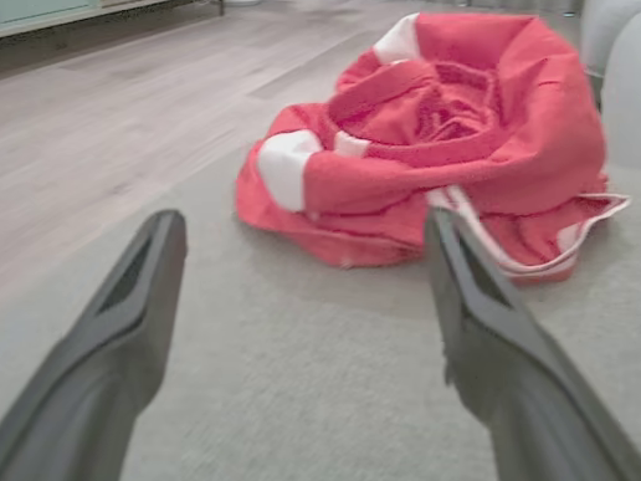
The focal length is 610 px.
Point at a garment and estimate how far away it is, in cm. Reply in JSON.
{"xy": [431, 134], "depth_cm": 35.0}
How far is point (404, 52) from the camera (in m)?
0.43
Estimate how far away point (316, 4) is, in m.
3.42
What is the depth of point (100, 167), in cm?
135.4
